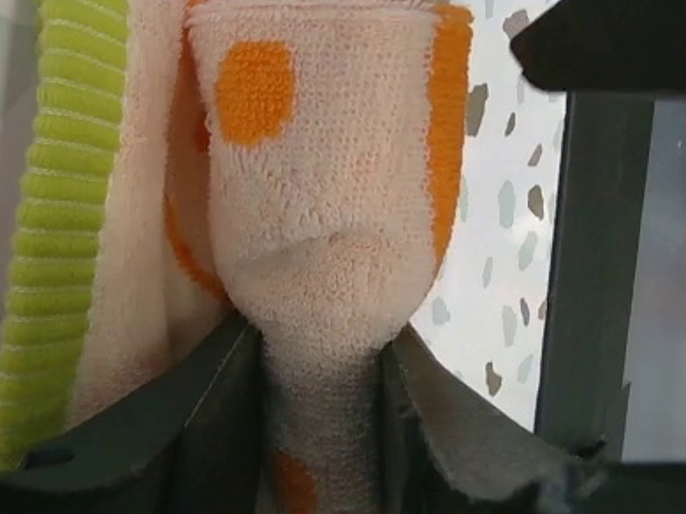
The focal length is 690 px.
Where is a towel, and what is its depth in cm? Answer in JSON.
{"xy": [245, 148], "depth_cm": 10.8}
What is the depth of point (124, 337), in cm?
11.1
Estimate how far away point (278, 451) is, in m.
0.126
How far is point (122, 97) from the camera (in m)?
0.105
